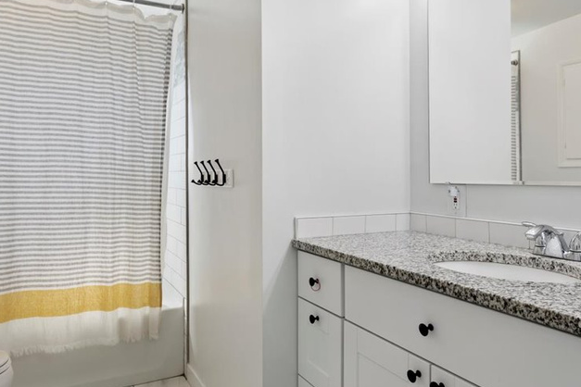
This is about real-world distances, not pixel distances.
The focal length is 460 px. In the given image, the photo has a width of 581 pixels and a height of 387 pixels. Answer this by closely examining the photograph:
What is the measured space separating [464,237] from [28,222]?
6.56 feet

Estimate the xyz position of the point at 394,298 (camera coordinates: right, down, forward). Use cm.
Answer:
(28, 28, 123)

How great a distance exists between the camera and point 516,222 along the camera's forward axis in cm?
154

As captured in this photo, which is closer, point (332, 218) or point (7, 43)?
point (332, 218)

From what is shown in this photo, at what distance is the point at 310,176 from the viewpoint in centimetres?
172

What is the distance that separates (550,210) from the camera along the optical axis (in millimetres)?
1426

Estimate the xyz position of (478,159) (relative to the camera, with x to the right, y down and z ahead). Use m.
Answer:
(0.70, -0.13, 1.67)

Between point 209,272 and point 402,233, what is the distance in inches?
37.9

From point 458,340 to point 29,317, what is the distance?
2085 millimetres

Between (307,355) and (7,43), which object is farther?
(7,43)

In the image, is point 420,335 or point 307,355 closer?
point 420,335

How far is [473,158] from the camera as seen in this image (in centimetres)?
169

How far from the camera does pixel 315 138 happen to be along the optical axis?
67.9 inches

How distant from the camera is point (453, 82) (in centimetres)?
175

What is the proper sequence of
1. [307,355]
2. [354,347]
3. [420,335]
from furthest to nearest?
[307,355]
[354,347]
[420,335]

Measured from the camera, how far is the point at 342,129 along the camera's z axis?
178 centimetres

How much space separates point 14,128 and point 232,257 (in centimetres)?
125

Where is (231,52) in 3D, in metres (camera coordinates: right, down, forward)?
(-0.25, -0.60, 1.93)

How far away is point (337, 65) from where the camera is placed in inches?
69.2

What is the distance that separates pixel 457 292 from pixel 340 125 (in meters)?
0.93

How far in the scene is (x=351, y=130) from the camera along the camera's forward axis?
5.93 ft

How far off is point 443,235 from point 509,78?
634 millimetres

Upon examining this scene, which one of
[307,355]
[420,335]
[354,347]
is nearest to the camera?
[420,335]
